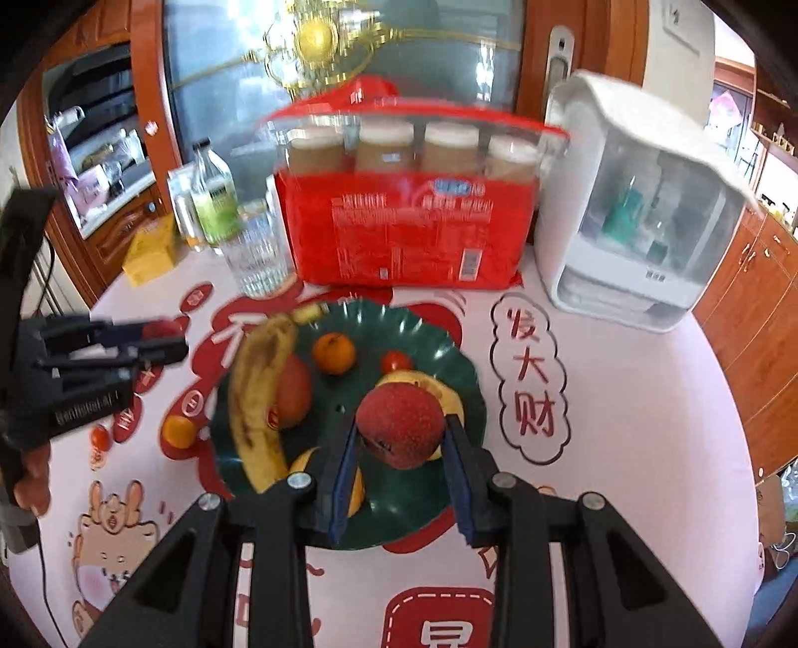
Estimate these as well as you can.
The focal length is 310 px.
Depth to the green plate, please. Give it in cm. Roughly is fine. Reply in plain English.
The green plate sits about 21 centimetres away.
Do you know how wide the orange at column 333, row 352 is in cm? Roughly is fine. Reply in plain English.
Maybe 4 centimetres.
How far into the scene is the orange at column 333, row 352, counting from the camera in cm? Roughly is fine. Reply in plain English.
Looks like 26 centimetres.
